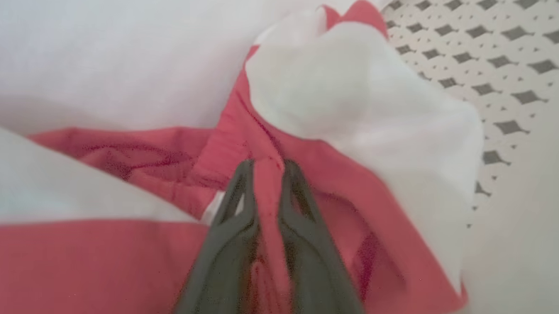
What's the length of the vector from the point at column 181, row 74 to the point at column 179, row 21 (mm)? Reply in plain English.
The distance of the point at column 181, row 74 from the point at column 179, row 21 is about 22 millimetres.
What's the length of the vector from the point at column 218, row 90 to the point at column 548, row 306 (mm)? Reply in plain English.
The distance of the point at column 218, row 90 from the point at column 548, row 306 is about 139 millimetres.
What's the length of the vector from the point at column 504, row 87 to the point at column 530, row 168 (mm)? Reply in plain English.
The distance of the point at column 504, row 87 from the point at column 530, row 168 is about 36 millimetres.
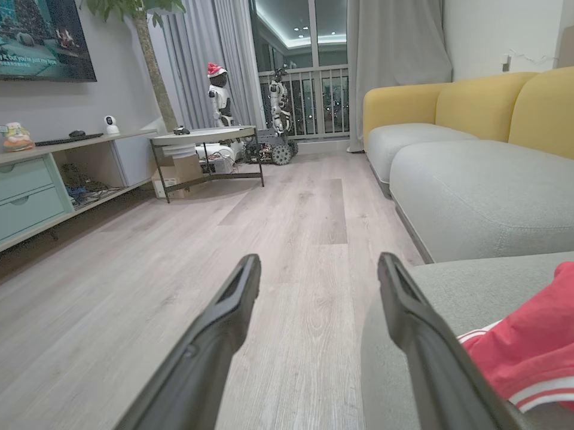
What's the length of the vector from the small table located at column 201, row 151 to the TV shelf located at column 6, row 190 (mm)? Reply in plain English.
The distance of the small table located at column 201, row 151 from the TV shelf located at column 6, row 190 is about 1301 millimetres.
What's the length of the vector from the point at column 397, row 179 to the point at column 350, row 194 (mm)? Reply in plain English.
The distance of the point at column 397, row 179 from the point at column 350, row 194 is about 551 millimetres.
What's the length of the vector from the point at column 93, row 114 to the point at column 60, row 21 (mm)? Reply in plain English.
The distance of the point at column 93, row 114 from the point at column 60, row 21 is about 588 millimetres.
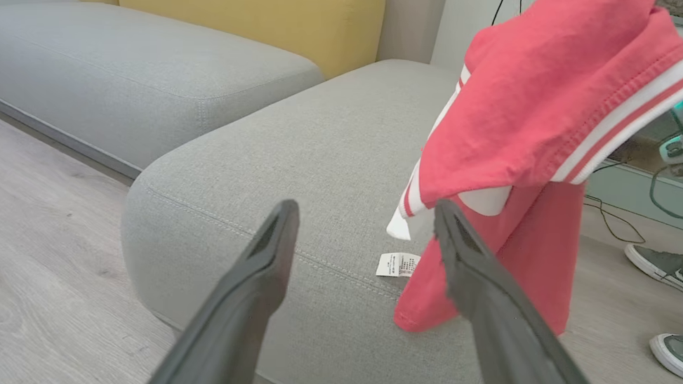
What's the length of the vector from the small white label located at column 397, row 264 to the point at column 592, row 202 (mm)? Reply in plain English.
The distance of the small white label located at column 397, row 264 from the point at column 592, row 202 is about 1232 millimetres.
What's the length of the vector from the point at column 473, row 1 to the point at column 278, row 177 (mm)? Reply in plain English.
The distance of the point at column 473, row 1 from the point at column 278, row 177 is about 1310 millimetres.
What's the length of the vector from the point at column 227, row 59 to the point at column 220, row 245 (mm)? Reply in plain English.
The distance of the point at column 227, row 59 from the point at column 220, row 245 is about 678 millimetres.
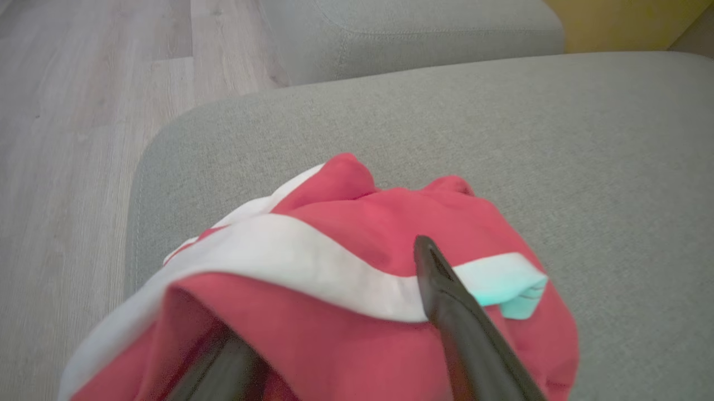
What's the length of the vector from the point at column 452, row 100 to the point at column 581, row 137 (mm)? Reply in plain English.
The distance of the point at column 452, row 100 from the point at column 581, row 137 is about 150 millimetres.
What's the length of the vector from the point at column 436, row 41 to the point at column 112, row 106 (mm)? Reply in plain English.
The distance of the point at column 436, row 41 from the point at column 112, row 106 is about 883 millimetres.
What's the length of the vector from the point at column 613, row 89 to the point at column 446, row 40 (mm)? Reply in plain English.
The distance of the point at column 613, row 89 from the point at column 446, row 40 is about 262 millimetres.
